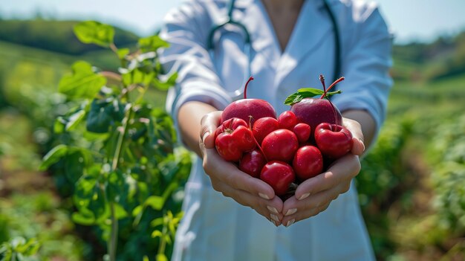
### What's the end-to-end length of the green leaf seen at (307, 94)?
7.4 cm.

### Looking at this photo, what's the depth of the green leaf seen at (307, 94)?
93.1 cm.

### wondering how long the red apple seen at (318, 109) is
8.1 cm.

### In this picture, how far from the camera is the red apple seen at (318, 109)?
92.0 cm.

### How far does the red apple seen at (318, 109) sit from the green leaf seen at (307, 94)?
2.7 cm.

